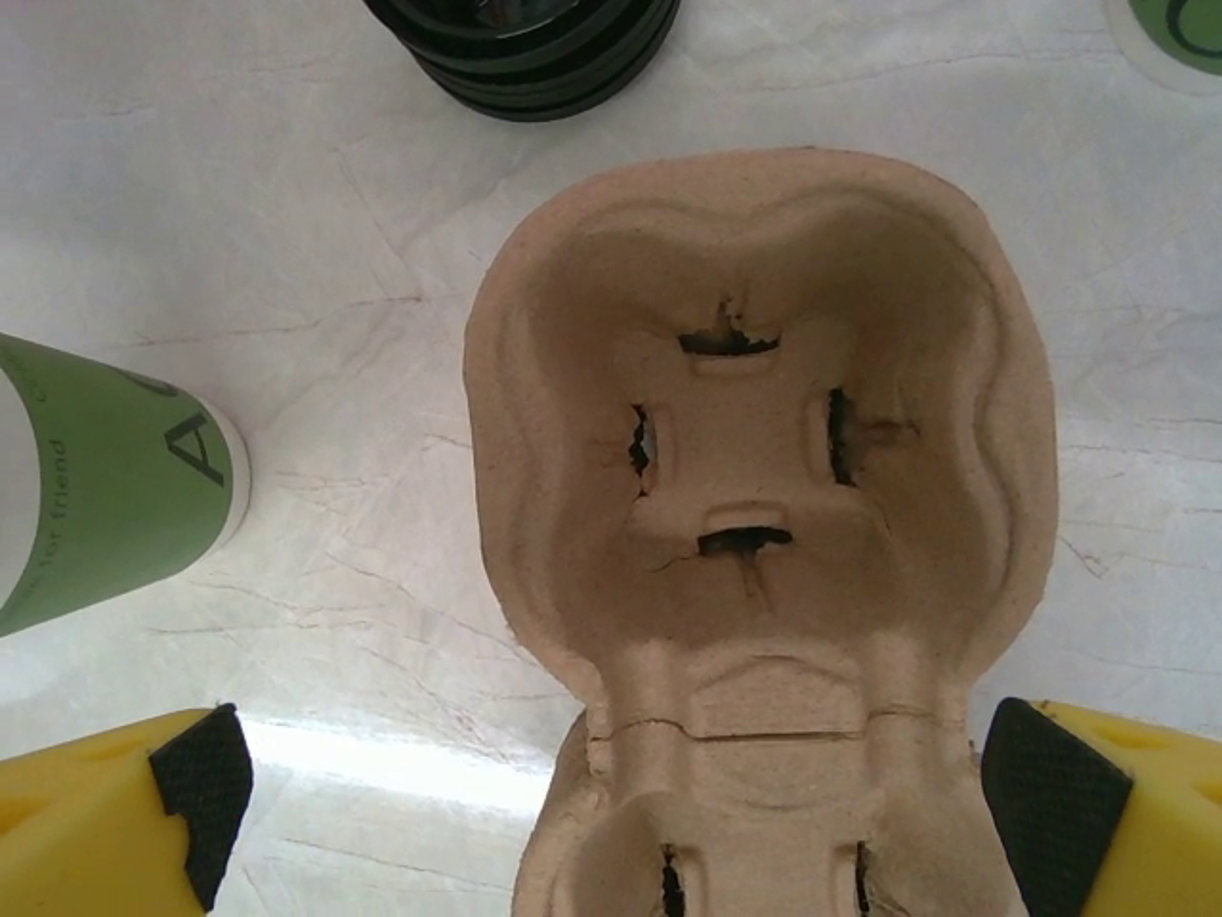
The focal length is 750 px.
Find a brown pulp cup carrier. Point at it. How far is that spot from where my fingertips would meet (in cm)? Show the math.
Where the fingertips would meet: at (614, 744), depth ≈ 9.3 cm
Brown pulp cup carrier: at (764, 478), depth ≈ 17.8 cm
Forward = object depth − fingertip depth = 17.8 − 9.3 = 8.5 cm
Right of the fingertips ≈ 3.7 cm
Down from the fingertips ≈ -3.1 cm
Distance = √(forward² + right² + down²) = √(8.5² + 3.7² + (-3.1)²) = 9.8 cm
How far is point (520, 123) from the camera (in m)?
0.242
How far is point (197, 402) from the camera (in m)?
0.238
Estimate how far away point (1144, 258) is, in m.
0.222
